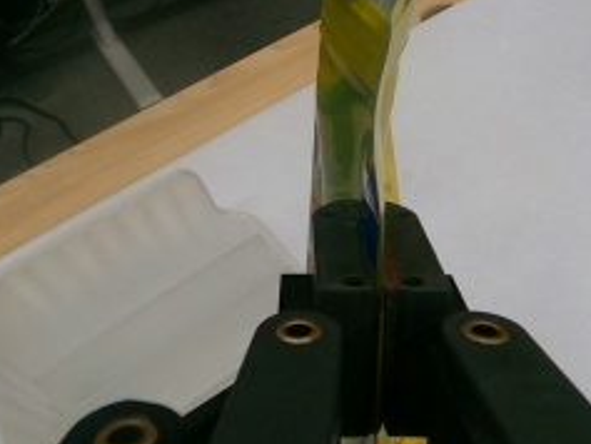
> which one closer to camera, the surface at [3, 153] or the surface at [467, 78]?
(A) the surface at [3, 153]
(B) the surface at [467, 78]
B
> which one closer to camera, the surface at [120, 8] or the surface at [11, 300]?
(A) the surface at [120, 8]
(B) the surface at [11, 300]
B
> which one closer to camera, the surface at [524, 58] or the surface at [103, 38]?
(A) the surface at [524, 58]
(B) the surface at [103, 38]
A
